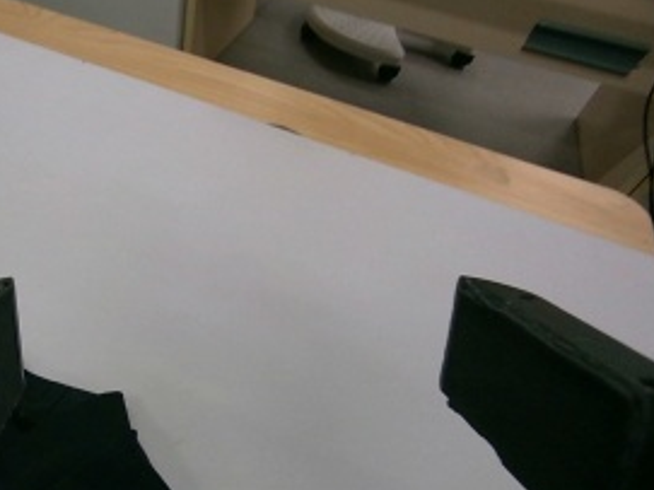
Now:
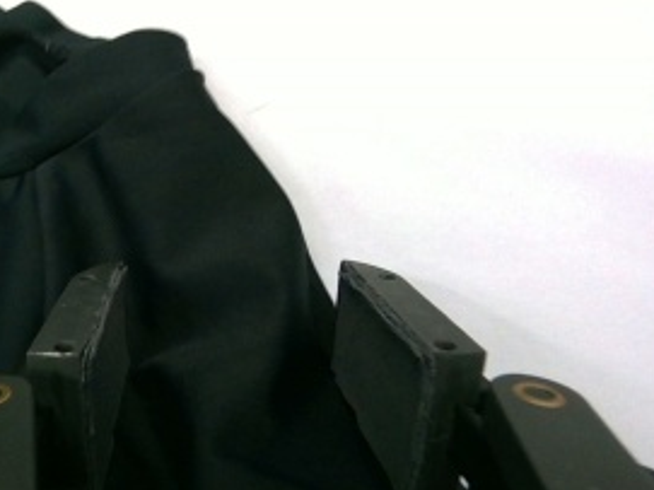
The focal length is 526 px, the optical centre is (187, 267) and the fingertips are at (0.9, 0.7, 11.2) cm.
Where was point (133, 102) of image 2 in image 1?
[84, 462]
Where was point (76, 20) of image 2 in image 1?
[42, 367]
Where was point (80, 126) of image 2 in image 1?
[44, 481]
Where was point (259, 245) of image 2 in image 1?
out of view
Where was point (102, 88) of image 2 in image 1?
[63, 449]
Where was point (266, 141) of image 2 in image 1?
[188, 470]
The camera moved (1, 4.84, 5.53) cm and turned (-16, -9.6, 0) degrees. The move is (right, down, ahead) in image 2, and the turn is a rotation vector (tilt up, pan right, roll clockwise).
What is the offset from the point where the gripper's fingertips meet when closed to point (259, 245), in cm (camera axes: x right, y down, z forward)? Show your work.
Same point in image 1: out of view, so can't triangulate
Estimated depth ≈ 10.5 cm
Right of the camera = (x - centre x) × depth / focal length = (259 - 187) × 10.5 / 526 = 1.4 cm
Down from the camera = (y - centre y) × depth / focal length = (245 - 267) × 10.5 / 526 = -0.4 cm
From the fingertips = (right, down, depth) - fingertips = (1.4, -0.4, 10.5) - (0.9, 0.7, 11.2) = (0.5, -1.1, -0.7) cm
Is that point where the fingertips would close? maybe
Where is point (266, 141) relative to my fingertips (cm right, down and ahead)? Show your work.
Same point in image 1: (188, 470)
Lens distortion: small
With the camera's turn undone = (188, 470) rotated by (16, 9.6, 0) degrees = (275, 315)
Shift in y = 315 - 141 = 174 px
Pixels from centre = 315 - 267 = 48 px
Depth = (focal length × move down - pixels from centre × move ahead) / shift = (526 × 4.84 - 48 × 5.53) / 174 = (2545.84 - 265.44) / 174 = 2280.4 / 174 = 13.1 cm
Right of the camera = (x - centre x) × depth / focal length = (266 - 187) × 13.1 / 526 = 2.0 cm
Down from the camera = (y - centre y) × depth / focal length = (141 - 267) × 13.1 / 526 = -3.1 cm
From the fingertips = (right, down, depth) - fingertips = (2.0, -3.1, 13.1) - (0.9, 0.7, 11.2) = (1.1, -3.8, 1.9) cm
Is that point where the fingertips would close? no
